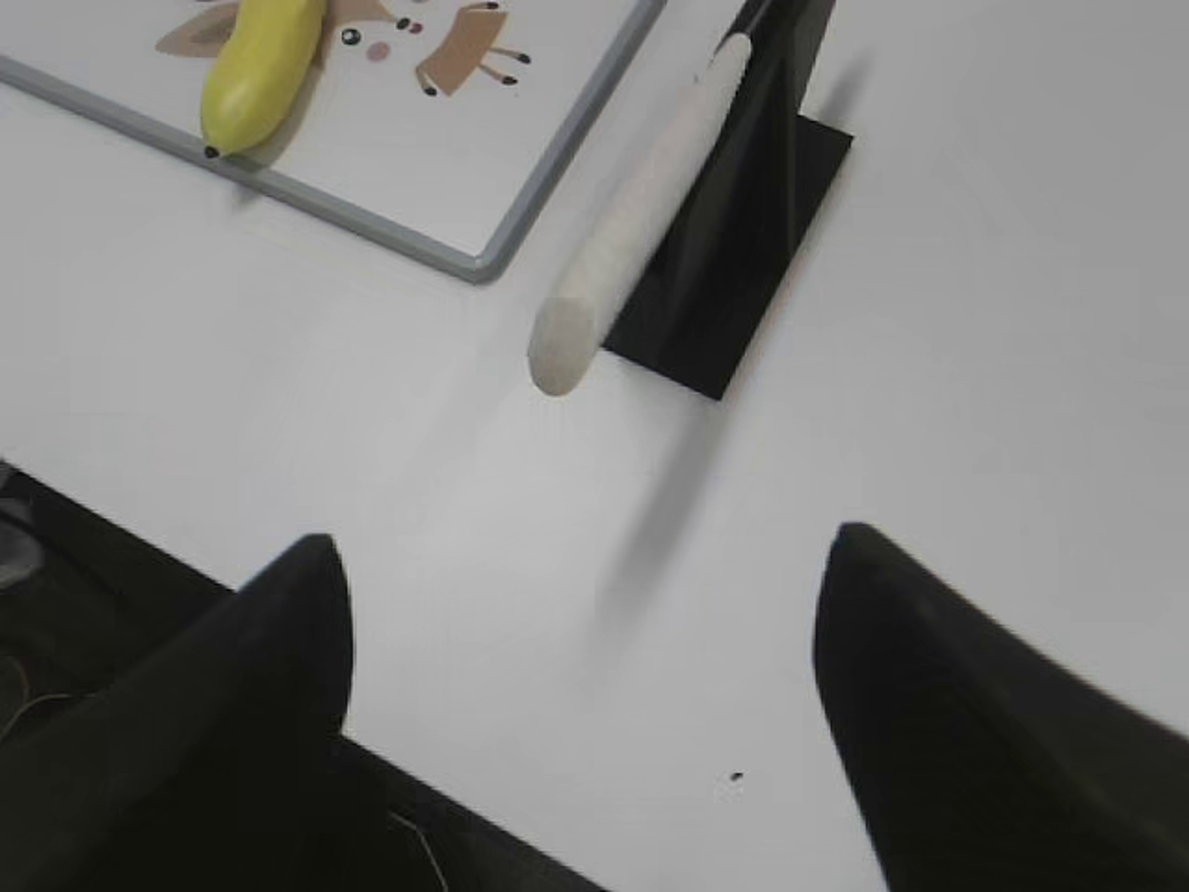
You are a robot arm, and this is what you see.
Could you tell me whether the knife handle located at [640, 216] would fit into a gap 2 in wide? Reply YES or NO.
YES.
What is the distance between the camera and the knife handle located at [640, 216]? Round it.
0.25 m.
